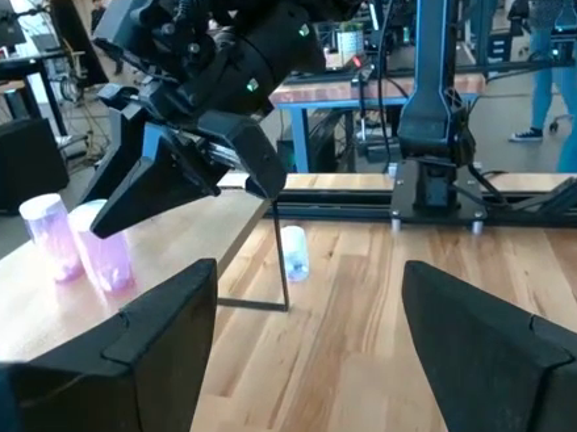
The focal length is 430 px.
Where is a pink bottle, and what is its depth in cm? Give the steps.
Location: (42, 209)
Opposite edges: (37, 197), (73, 280)
Span in the image = √((73 - 37)² + (280 - 197)²) = 90 px
Real span ≈ 6.6 cm
Depth = focal length × real span / span in the image = 430 × 6.6 / 90 = 31.5 cm
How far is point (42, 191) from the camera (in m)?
3.211
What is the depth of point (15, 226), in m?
2.828
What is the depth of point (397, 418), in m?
0.341
